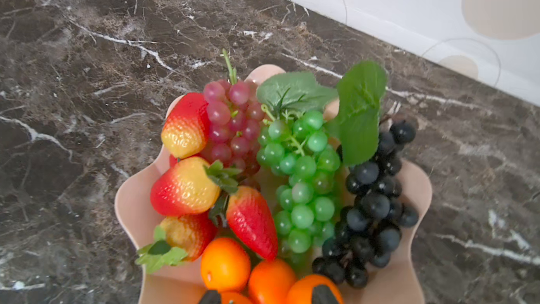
Prompt: Assuming the axes x right, y down, z forward, what is the location of the broad green leaf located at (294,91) in cm relative to the camera?
Response: (2.5, -5.0, 23.8)

